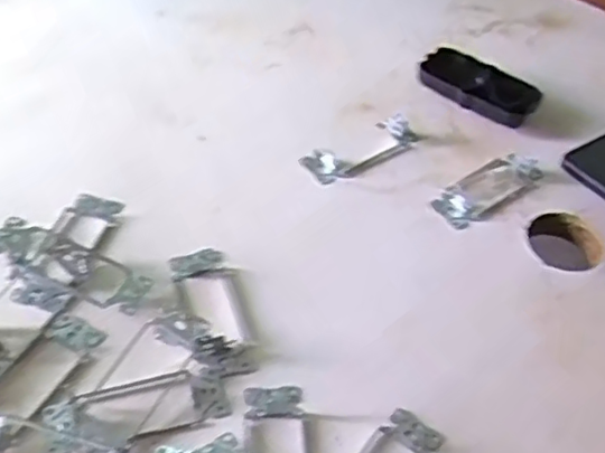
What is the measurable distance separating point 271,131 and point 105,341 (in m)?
0.231

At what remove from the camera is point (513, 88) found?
0.614 meters

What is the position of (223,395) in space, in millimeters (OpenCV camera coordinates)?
(-49, 106, 438)

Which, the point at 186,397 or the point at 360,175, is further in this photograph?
the point at 360,175

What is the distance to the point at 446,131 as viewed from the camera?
1.984 ft

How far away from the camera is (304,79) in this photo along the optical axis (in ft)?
2.118

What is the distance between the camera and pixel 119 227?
526mm

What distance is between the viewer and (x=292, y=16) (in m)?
0.718

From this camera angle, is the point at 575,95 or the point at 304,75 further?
the point at 575,95

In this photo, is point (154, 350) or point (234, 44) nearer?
point (154, 350)

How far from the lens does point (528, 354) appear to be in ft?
1.517

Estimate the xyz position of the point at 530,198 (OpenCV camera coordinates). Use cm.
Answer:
(18.2, -2.2, 55.3)

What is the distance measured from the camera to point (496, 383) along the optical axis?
1.484ft

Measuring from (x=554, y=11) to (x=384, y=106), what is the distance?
322mm

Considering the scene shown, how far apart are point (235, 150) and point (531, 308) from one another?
26.7cm

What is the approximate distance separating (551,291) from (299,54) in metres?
0.334

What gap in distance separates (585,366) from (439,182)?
0.183 meters

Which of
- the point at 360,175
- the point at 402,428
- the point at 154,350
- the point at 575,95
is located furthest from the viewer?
the point at 575,95

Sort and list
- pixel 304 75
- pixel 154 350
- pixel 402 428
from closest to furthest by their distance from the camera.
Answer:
pixel 402 428
pixel 154 350
pixel 304 75

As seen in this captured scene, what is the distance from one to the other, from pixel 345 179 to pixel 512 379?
0.204 meters

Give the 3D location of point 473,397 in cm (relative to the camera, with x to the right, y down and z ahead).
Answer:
(11.0, 11.0, 44.7)

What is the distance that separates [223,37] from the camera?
691 millimetres

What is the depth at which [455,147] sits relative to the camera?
59.7 centimetres
